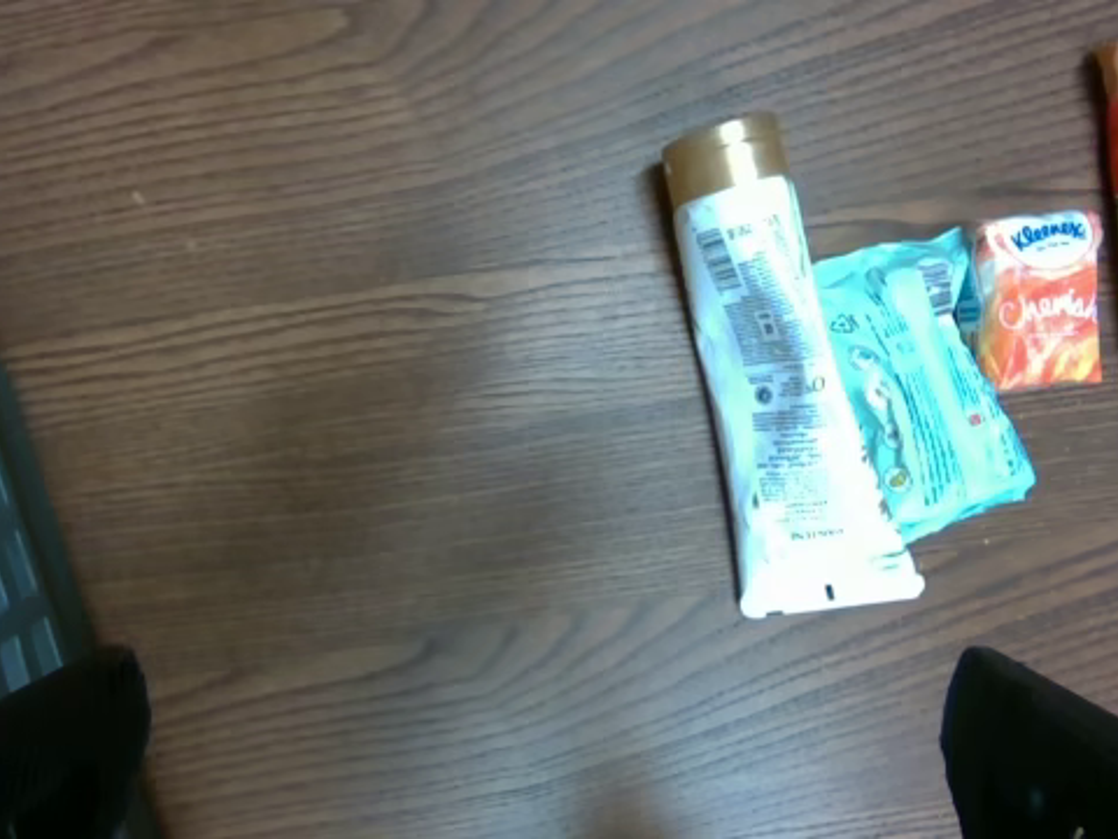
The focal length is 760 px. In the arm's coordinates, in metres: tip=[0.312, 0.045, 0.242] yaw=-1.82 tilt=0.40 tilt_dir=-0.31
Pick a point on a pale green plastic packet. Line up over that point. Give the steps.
Pale green plastic packet: pixel (944, 450)
Going straight down, the gripper lands at: (514, 466)
Error right in the image ~ 0.181 m
Error up in the image ~ 0.011 m
Image right, in the arm's axes = (cos(yaw), sin(yaw)) = (cos(-1.82), sin(-1.82)) = (-0.247, -0.969)
Image up, in the arm's axes = (-sin(yaw), cos(yaw)) = (0.969, -0.247)
Move = error right * image right + error up * image up = 0.181 * (-0.247, -0.969) + 0.011 * (0.969, -0.247) = (-0.034, -0.178) m
Goal = tip + move = (0.312, 0.045) + (-0.034, -0.178) = (0.278, -0.133) m
Length of the move = sqrt((-0.034)**2 + (-0.178)**2) = 0.181 m
Lined up already (within 0.02 m)? 0.181 >= 0.02, so no
